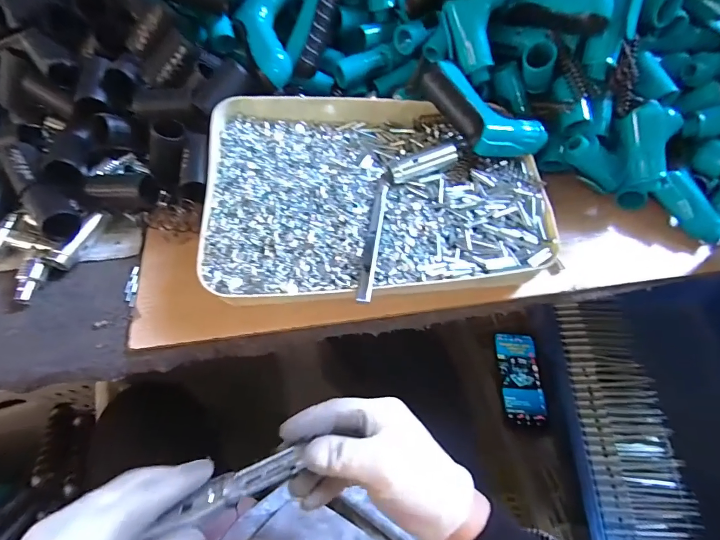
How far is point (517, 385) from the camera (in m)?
0.65
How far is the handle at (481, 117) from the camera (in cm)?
38.4
